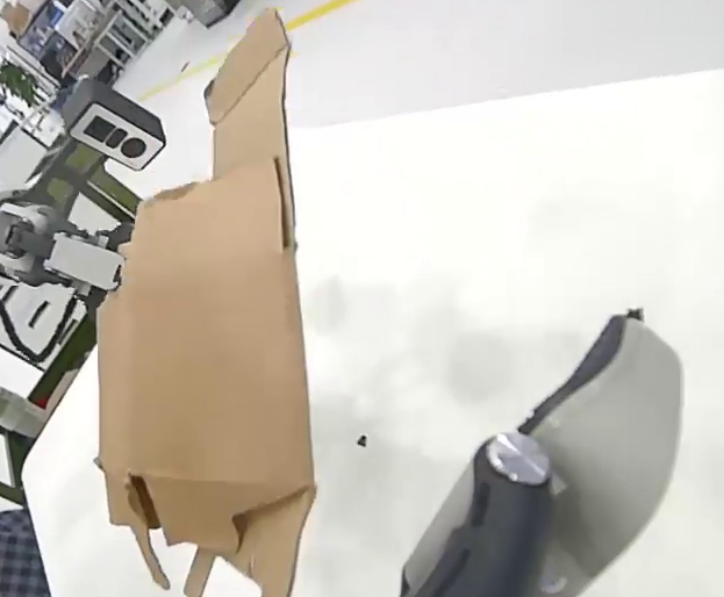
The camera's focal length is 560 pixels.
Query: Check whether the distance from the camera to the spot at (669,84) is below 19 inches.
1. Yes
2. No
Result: 1
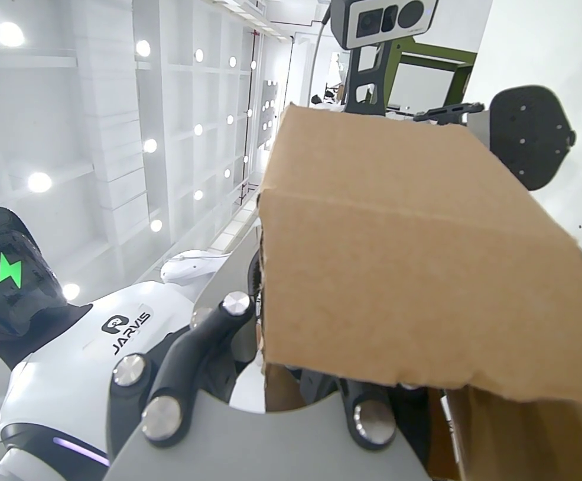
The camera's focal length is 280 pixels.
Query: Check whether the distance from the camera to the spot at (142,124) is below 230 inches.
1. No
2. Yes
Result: 2
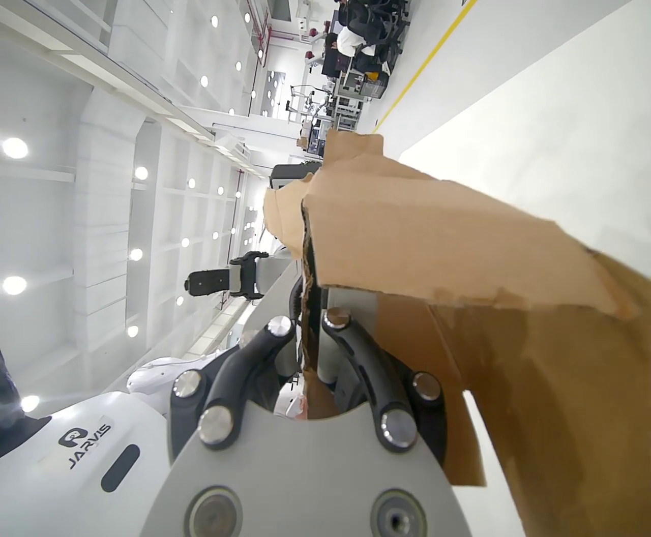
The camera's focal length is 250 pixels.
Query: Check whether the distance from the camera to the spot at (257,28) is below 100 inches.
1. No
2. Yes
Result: 1
